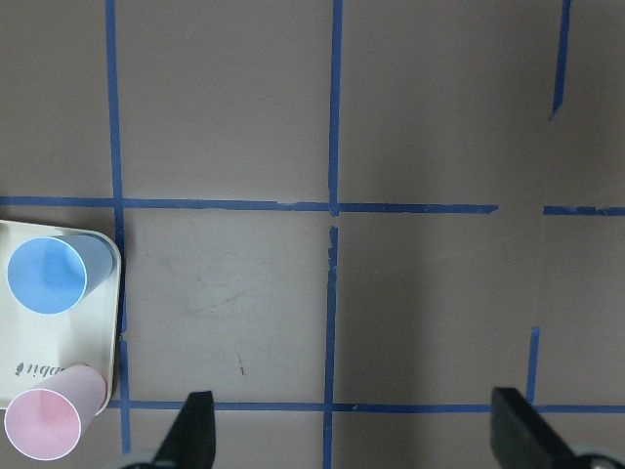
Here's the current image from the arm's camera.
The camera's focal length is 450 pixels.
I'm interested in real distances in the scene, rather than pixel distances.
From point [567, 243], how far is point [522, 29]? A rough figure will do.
9 in
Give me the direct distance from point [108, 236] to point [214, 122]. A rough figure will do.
7 in
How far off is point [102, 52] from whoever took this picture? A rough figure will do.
19 in
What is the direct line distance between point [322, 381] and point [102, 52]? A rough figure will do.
17 in
